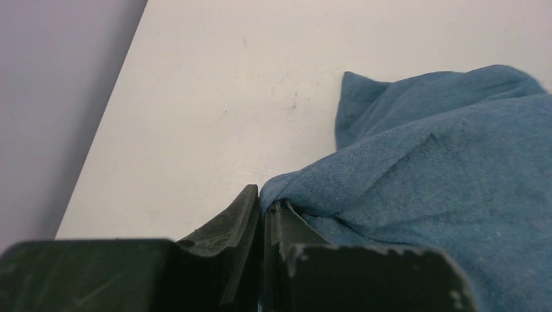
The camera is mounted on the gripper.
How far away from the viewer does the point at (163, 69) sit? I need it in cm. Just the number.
43.7
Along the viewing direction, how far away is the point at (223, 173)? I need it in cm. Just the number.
37.6
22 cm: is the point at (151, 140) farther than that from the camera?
Yes
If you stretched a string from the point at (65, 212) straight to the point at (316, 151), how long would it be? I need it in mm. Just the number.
375
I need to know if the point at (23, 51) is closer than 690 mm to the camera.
Yes
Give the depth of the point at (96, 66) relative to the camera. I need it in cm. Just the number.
42.6
